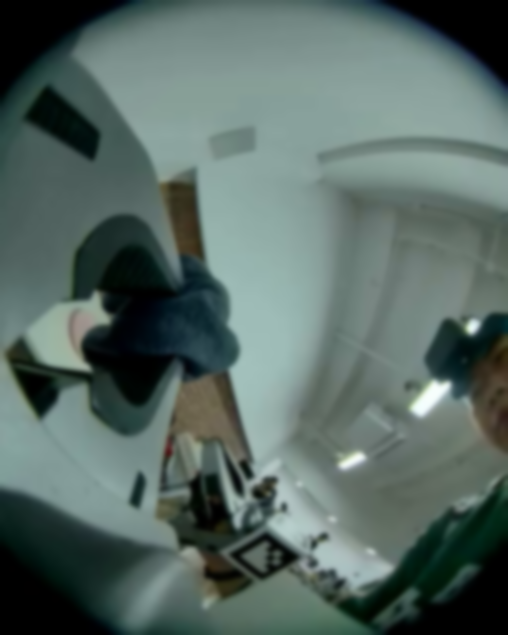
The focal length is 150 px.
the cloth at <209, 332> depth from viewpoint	9 cm
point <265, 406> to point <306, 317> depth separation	29 cm
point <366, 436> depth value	145 cm
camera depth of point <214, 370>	10 cm
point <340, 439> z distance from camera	227 cm
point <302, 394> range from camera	224 cm
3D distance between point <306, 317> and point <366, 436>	190 cm
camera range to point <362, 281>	153 cm
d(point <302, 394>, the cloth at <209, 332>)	258 cm
